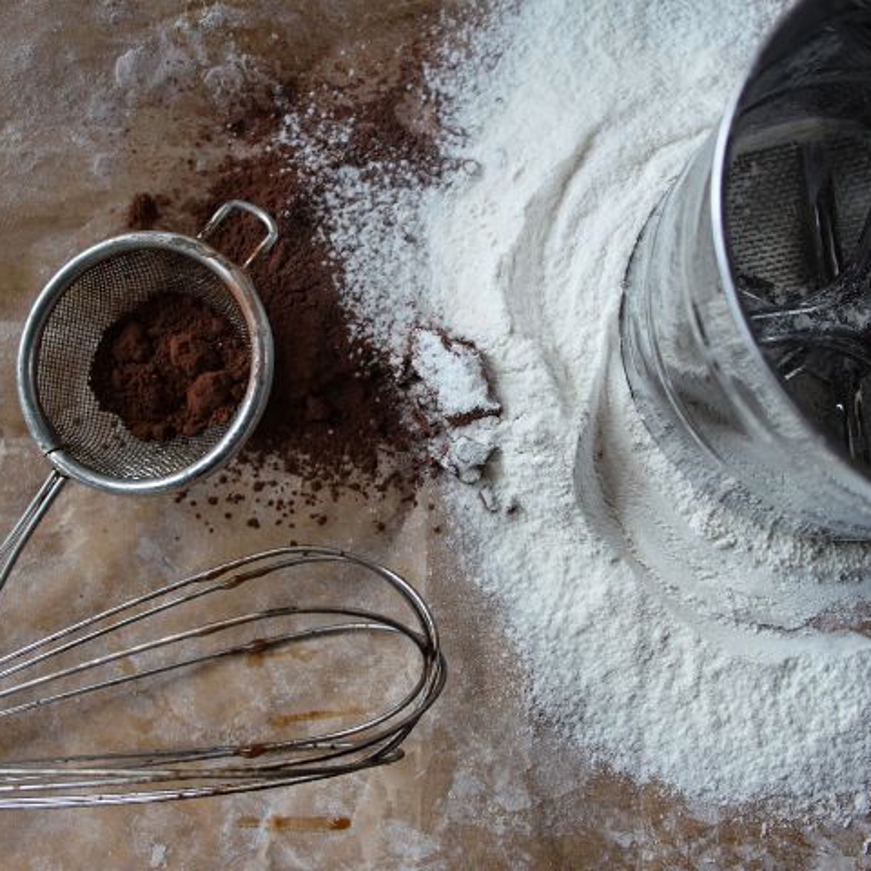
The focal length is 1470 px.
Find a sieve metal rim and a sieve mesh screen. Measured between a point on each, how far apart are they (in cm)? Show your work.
Sieve metal rim: pixel (242, 411), depth ≈ 37.3 cm
Sieve mesh screen: pixel (82, 343), depth ≈ 38.7 cm
Gap in the image plane ≈ 4.7 cm
Depth gap = 38.7 − 37.3 = 1.4 cm
Total distance = √(gap in the image plane² + depth gap²) = √(4.7² + 1.4²) = 4.9 cm
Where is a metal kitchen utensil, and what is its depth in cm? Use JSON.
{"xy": [82, 412], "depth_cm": 38.5}
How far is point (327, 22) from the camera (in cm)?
39.5
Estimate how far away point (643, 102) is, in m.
0.379
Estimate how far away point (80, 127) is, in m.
0.395
